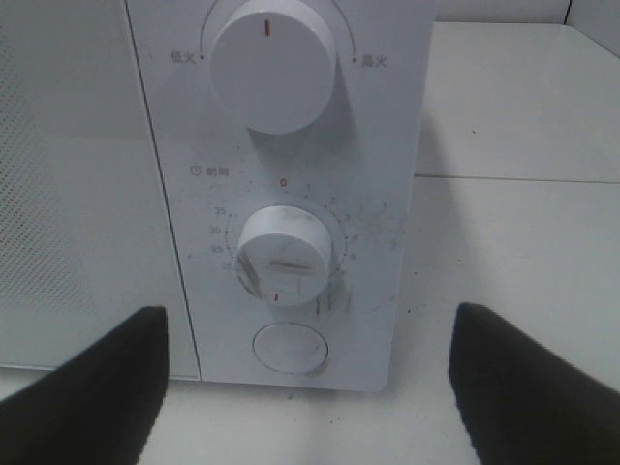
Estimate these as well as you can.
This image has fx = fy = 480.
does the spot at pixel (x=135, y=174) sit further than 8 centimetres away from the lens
Yes

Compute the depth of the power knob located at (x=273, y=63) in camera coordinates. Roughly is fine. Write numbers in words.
Fourteen centimetres

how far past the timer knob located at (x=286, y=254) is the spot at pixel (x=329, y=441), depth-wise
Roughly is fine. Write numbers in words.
Six centimetres

